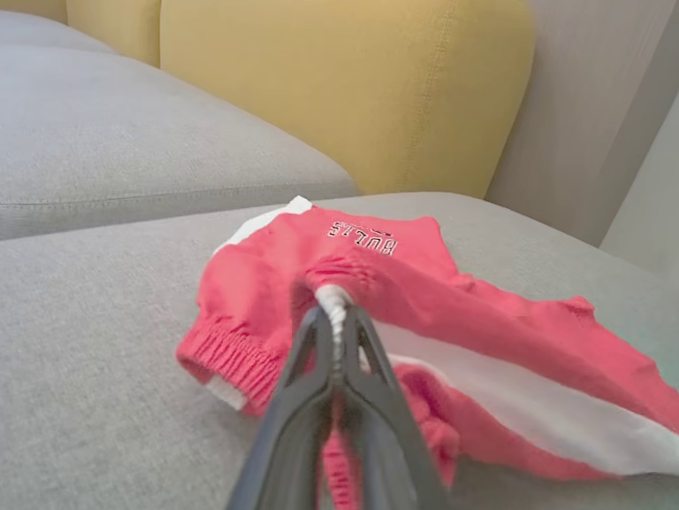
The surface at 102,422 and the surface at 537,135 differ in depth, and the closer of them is the surface at 102,422.
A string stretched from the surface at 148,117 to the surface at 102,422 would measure 24.5 in.
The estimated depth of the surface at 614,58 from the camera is 30.1 in.
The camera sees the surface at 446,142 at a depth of 30.3 in.
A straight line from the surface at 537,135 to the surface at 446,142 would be 9.4 in long.
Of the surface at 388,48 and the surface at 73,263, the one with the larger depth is the surface at 388,48.
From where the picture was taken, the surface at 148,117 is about 27.1 in away.
